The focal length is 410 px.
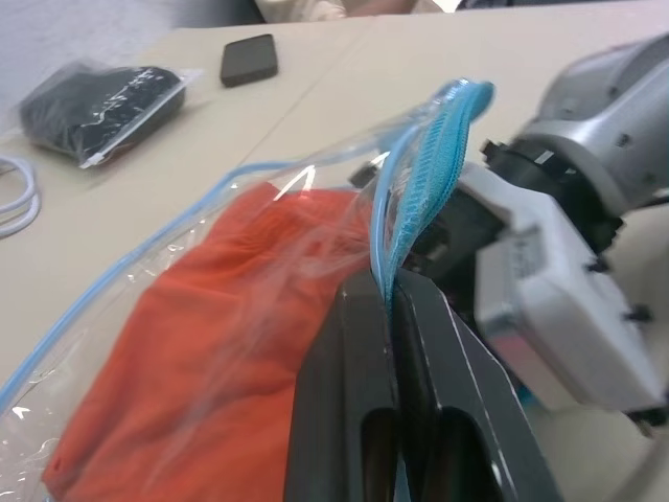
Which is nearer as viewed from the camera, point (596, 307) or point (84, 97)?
point (596, 307)

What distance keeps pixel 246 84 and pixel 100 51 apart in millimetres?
241

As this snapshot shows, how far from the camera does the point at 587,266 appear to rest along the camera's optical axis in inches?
4.31

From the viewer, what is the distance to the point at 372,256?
0.279ft

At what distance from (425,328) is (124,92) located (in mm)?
466

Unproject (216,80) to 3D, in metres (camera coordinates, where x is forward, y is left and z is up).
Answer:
(0.558, 0.160, 0.235)

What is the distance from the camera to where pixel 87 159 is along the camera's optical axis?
384 millimetres

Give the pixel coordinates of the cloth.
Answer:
[209,336]

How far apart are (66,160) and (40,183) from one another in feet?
0.146

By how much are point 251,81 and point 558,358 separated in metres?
0.505

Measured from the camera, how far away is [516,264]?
0.107 meters

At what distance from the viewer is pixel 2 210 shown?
1.262 ft

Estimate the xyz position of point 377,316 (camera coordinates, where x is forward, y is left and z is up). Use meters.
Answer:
(0.070, -0.007, -0.011)

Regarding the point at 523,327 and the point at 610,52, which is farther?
the point at 610,52

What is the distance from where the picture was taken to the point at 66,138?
1.326 feet

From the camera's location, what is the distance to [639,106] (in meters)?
0.151

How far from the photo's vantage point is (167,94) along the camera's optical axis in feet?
1.386

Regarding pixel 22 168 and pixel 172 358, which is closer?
pixel 172 358
